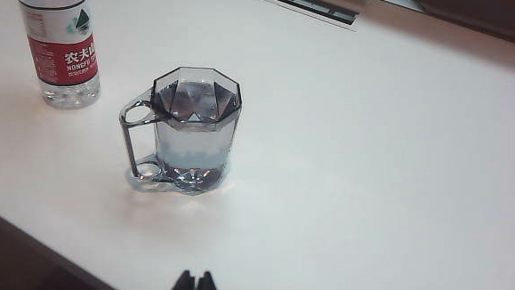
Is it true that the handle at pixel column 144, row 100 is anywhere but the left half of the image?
No.
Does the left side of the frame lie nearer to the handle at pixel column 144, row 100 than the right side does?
Yes.
